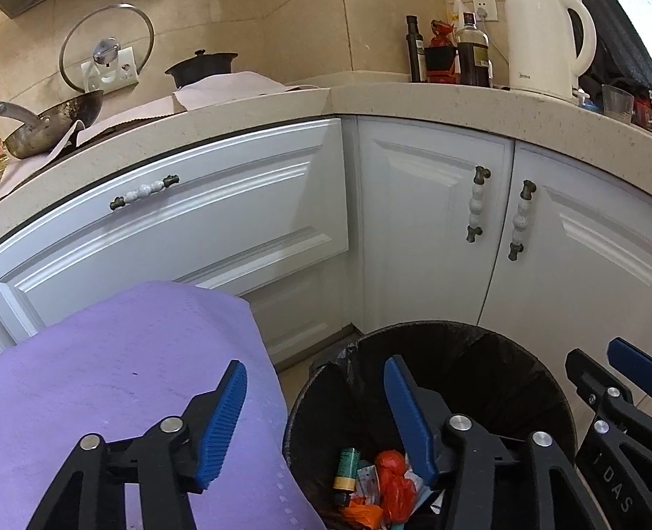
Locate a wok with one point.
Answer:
[50,125]

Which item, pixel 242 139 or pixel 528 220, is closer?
pixel 528 220

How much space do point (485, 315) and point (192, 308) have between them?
0.459 metres

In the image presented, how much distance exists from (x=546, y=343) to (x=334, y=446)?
1.174ft

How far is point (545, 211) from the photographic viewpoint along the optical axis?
0.311m

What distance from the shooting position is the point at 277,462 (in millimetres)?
129

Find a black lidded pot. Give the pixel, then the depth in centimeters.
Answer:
(202,66), 58.6 centimeters

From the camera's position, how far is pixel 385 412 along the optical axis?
324mm

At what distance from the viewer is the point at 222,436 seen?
75 millimetres

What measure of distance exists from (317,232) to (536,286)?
17.57 inches

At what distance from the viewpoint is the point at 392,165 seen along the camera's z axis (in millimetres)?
532

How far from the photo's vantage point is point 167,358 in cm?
19.6

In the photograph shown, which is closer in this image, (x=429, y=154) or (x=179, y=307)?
(x=179, y=307)

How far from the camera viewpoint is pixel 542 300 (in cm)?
35.4

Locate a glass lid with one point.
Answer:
(107, 52)

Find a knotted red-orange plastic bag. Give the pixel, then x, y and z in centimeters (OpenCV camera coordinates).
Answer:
(396, 485), at (8.5, 25.3, 26.8)

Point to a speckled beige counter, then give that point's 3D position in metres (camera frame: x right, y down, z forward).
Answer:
[456,108], at (0.181, -0.222, 0.343)

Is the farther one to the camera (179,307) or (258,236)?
(258,236)

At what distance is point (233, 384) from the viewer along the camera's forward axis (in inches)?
3.70

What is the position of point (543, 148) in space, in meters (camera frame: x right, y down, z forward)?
(0.272, -0.153, 0.277)

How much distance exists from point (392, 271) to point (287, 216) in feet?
0.853

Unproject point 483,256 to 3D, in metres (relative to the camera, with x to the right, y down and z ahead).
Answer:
(0.254, -0.018, 0.431)
